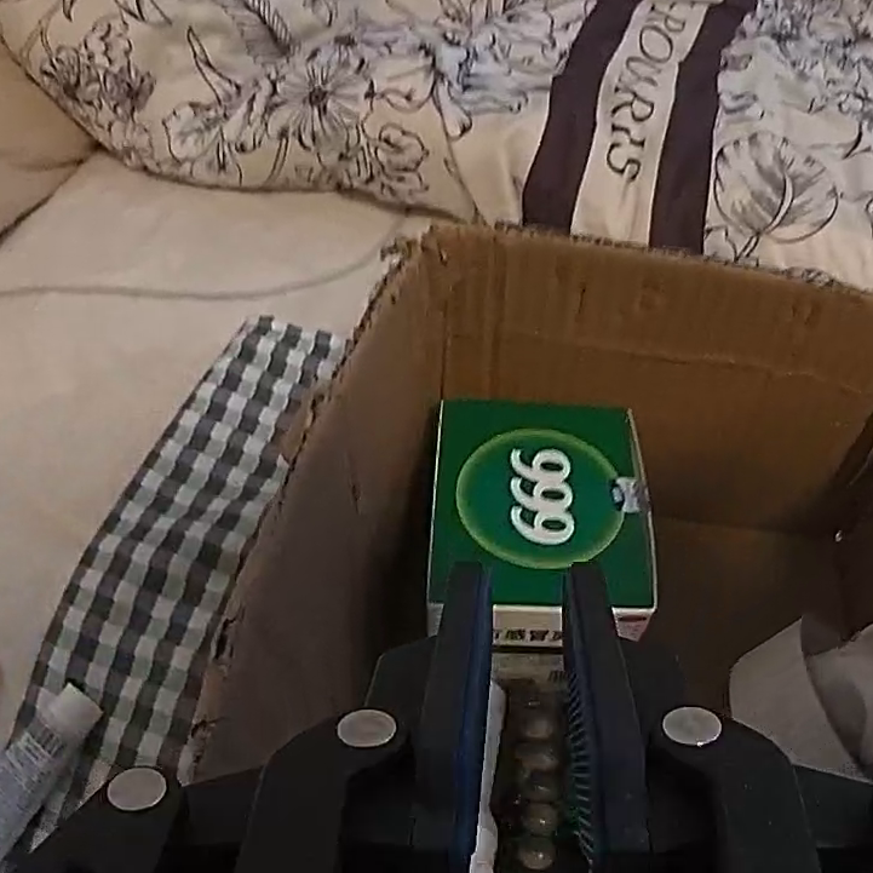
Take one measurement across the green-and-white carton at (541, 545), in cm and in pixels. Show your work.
True size ≈ 10.3 cm
Opposite edges: (541, 405), (541, 676)
Size in the image = 676 − 405 = 271 px
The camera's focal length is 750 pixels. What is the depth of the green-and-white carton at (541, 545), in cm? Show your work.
Depth = focal length × true size ÷ size in the image = 750 × 10.3 ÷ 271 = 28.5 cm
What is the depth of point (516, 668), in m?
0.256
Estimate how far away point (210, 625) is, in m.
0.294
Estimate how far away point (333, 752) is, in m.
0.073
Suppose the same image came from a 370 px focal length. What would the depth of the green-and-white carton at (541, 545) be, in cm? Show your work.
Depth = focal length × true size ÷ size in the image = 370 × 10.3 ÷ 271 = 14.1 cm
